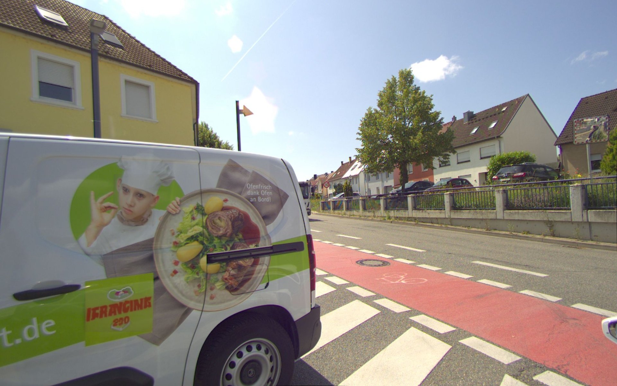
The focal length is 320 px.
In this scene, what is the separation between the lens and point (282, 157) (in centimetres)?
241

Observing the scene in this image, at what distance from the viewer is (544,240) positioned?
10.6m

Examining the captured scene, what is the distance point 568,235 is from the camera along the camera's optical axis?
34.5 feet

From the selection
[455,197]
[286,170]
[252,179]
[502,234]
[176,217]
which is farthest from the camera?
[455,197]

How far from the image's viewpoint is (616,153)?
20972 millimetres

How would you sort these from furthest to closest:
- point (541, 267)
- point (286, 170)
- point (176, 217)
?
1. point (541, 267)
2. point (286, 170)
3. point (176, 217)

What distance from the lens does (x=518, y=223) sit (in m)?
12.0

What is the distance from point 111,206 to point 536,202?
44.2ft

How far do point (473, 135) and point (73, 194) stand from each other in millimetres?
43847

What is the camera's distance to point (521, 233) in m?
11.5

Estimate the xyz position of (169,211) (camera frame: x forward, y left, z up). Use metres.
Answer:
(1.89, 0.85, -0.09)

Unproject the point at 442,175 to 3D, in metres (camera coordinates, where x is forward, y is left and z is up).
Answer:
(44.89, -18.59, 2.66)

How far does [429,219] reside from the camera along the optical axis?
52.3ft

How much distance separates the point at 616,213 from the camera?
941 centimetres

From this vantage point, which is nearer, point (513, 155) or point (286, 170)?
point (286, 170)

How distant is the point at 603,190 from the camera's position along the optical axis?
33.6 feet

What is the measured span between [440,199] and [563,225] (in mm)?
5439

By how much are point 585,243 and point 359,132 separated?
13855 mm

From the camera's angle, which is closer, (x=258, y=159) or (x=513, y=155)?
(x=258, y=159)

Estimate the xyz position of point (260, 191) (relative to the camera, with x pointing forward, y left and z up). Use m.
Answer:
(2.24, 0.36, 0.03)

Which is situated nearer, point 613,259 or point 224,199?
point 224,199

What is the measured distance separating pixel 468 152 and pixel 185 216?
43677 mm

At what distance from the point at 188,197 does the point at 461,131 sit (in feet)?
154
